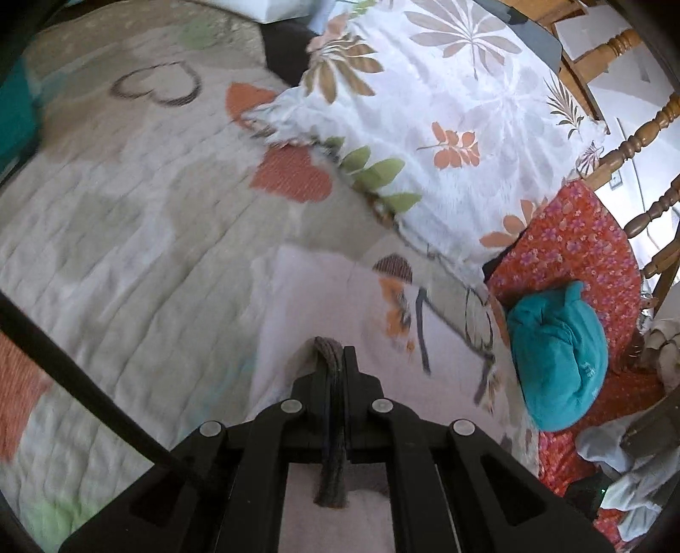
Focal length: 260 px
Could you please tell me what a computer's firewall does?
Filters network traffic
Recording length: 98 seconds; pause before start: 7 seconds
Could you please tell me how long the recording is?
The recording is 98 seconds long.
Tell me the distance between the camera and the quilted bedspread at [128, 213]. Report lengths in centimeters.
Looks like 13.4cm.
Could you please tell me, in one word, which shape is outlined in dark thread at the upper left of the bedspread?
Heart
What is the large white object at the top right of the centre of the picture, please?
It is a pillow with a leaf print.
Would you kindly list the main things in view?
Bedspread, pillow, pale pink cloth, teal bundle, red floral fabric, wooden spindles, black gripper
Give an estimate of the distance between the floral pillow at [446, 106] and the spot at pixel [434, 190]. Report lengths in centimeters.
That's roughly 11.4cm.
